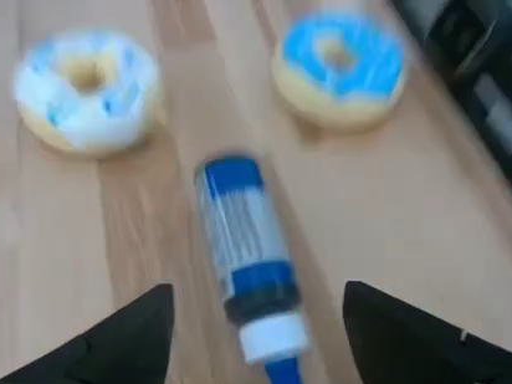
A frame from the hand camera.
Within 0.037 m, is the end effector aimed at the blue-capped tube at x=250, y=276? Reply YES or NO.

YES

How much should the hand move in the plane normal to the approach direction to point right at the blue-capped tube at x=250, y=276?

left 0.1 cm, then down 2.1 cm

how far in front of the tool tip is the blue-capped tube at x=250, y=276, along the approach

5.5 cm

